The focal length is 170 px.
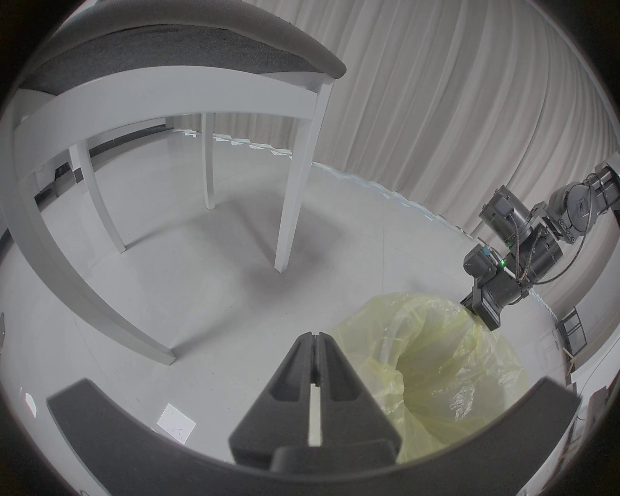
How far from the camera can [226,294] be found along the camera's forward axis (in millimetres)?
358

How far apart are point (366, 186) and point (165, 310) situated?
1261mm

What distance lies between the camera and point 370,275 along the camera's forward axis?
20.33 inches

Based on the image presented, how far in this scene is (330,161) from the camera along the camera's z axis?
1184 mm

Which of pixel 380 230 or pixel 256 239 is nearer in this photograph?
pixel 256 239

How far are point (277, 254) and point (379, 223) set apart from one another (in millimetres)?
576

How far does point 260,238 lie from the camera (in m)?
0.511

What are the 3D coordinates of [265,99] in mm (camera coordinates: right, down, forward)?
(-45, -149, 126)

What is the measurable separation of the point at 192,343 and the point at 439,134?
153.9 cm

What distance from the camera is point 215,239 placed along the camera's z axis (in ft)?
1.510

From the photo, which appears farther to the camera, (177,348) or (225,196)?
(225,196)

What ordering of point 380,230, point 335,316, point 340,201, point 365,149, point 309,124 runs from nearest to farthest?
point 309,124
point 335,316
point 380,230
point 340,201
point 365,149

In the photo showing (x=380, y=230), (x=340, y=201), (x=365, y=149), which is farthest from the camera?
(x=365, y=149)

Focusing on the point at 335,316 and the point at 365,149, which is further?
the point at 365,149

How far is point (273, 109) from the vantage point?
14.2 cm

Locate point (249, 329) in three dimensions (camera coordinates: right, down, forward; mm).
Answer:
(-129, 167, 319)

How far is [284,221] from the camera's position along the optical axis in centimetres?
34.0

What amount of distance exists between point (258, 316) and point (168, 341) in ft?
0.664

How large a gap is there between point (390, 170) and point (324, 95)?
1087 mm

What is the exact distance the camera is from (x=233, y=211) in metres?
0.569

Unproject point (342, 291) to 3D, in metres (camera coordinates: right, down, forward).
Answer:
(0.086, 0.115, 0.447)

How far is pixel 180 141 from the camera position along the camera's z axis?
110.2 cm
